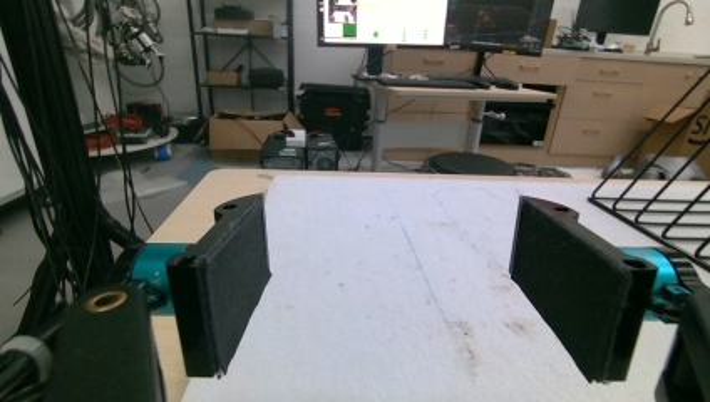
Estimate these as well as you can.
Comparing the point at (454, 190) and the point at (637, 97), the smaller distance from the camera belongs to the point at (454, 190).
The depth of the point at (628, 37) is 295 cm.
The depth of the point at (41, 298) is 91 cm.
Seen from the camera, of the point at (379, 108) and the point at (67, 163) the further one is the point at (379, 108).
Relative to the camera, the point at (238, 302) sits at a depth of 8 cm.
